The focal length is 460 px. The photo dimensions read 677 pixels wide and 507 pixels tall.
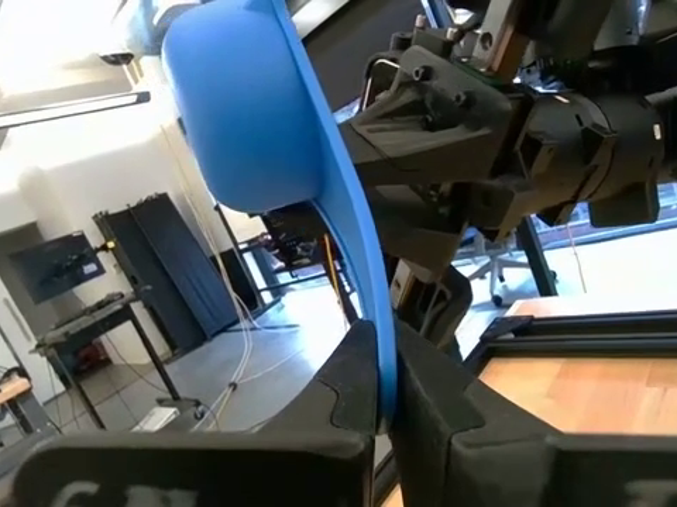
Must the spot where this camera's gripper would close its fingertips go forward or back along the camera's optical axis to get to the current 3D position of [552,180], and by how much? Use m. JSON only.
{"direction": "forward", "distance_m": 0.086}

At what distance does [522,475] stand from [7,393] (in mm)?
3290

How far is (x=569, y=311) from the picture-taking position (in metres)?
0.656

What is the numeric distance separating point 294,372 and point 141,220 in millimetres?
2583

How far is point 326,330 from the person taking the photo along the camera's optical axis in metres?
4.140

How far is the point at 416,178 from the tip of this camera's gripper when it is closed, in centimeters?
7.7

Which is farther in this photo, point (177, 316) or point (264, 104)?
point (177, 316)

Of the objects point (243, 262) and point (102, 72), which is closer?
point (102, 72)

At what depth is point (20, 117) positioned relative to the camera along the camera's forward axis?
11.540 ft

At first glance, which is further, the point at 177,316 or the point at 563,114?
the point at 177,316

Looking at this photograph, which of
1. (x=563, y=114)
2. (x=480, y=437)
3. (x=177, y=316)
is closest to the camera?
(x=480, y=437)

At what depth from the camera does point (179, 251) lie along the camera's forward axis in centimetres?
503.3

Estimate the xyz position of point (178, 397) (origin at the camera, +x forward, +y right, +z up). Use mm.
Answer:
(3483, -1238, -1117)

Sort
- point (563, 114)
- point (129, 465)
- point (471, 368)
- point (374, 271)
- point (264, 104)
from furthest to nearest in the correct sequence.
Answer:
point (471, 368)
point (563, 114)
point (264, 104)
point (374, 271)
point (129, 465)

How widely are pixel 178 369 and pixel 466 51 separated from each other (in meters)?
5.128

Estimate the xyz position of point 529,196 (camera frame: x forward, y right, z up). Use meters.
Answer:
(0.187, 0.078, 0.023)

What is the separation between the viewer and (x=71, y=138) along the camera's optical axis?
15.149 feet

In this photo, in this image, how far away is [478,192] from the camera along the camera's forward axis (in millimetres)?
192

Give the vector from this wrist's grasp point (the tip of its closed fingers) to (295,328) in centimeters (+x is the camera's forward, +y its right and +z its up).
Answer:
(441.0, -43.9, -72.9)

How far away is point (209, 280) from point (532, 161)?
522.7 cm

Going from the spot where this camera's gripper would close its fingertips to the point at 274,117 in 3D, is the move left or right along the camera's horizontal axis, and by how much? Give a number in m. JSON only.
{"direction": "left", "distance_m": 0.026}

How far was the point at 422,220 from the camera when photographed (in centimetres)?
19.1

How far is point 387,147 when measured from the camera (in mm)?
162

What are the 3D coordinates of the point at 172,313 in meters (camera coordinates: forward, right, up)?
(4.903, -1.797, -0.650)

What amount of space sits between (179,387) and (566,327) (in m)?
4.187

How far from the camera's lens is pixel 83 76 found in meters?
4.095
